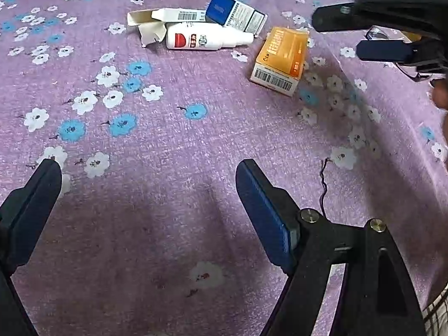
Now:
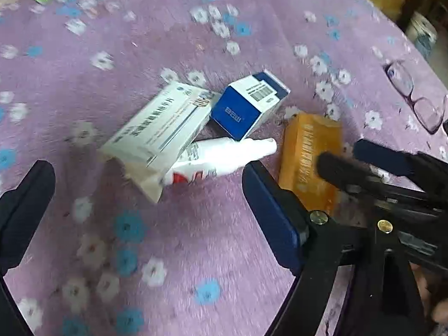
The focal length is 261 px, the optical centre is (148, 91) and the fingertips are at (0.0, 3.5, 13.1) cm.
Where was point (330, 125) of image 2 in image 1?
[298, 33]
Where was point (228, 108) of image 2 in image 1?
[216, 6]
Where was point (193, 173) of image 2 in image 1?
[189, 34]
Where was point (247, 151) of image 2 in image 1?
[231, 36]
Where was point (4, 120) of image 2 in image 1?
[57, 24]
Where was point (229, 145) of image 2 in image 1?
[216, 26]
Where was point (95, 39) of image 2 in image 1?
out of view
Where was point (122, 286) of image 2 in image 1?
[124, 99]
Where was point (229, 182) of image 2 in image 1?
[217, 56]
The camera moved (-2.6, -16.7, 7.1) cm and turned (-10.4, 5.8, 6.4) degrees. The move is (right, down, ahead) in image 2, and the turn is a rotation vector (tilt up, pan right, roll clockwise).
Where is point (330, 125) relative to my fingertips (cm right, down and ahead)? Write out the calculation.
Match in image 1: (298, 33)
Lens distortion: too large to triangulate
Depth ~ 19.7 cm
Right of the camera ~ 16.9 cm
Down from the camera ~ 3.2 cm
From the fingertips = (right, down, depth) - fingertips = (16.9, 3.2, 19.7) - (0.0, 3.5, 13.1) = (16.9, -0.3, 6.6) cm
Would the fingertips close on that exact spot? no
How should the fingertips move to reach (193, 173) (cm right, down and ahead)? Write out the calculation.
Match in image 1: (189, 34)
Lens distortion: small
With the camera's turn undone = (189, 34) rotated by (10.4, -5.8, -6.4) degrees = (154, -20)
Parallax in y = -20 - 173 = -193 px
Pixels from centre = -20 - 91 = -111 px
Depth = (focal length * move down - pixels from centre * move ahead) / parallax = (261 * (-16.7) - (-111) * 7.1) / (-193) = (-4358.7 - (-788.1)) / (-193) = -3570.6 / (-193) = 18.5 cm
Right of the camera ~ 3.3 cm
Down from the camera ~ 6.1 cm
From the fingertips = (right, down, depth) - fingertips = (3.3, 6.1, 18.5) - (0.0, 3.5, 13.1) = (3.3, 2.6, 5.4) cm
Would the fingertips close on that exact spot? no
